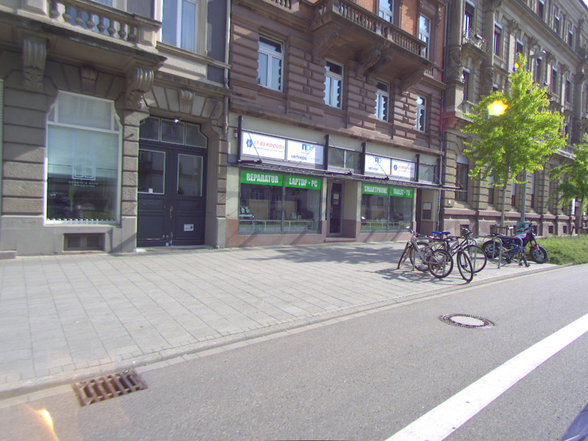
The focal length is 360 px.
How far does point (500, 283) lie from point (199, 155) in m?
9.23

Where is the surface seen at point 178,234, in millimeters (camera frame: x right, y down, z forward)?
(-3579, 414, 11556)

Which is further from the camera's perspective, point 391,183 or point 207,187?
point 391,183

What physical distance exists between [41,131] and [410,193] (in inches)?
559

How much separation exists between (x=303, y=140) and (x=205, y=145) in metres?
3.45

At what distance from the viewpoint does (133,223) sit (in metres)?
9.98

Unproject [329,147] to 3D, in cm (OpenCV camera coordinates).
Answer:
(140, -274, 1415)

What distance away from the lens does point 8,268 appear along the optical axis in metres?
7.44

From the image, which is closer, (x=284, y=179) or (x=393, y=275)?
(x=393, y=275)

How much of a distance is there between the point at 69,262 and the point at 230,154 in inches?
207

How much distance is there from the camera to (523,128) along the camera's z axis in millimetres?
13716

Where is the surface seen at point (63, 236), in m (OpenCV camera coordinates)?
(-5.55, 0.37, 9.10)

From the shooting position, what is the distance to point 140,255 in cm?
967

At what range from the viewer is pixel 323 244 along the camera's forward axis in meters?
13.5

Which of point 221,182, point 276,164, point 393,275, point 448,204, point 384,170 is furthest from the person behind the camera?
point 448,204

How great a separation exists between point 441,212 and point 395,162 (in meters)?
4.42

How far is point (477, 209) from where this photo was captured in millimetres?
20990

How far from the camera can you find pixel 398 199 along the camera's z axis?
1808 centimetres

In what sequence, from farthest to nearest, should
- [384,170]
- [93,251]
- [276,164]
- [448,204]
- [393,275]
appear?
[448,204]
[384,170]
[276,164]
[93,251]
[393,275]

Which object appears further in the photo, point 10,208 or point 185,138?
point 185,138

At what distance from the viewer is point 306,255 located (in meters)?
10.7

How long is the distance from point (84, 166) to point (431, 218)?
15430 millimetres

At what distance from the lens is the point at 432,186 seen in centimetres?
1765
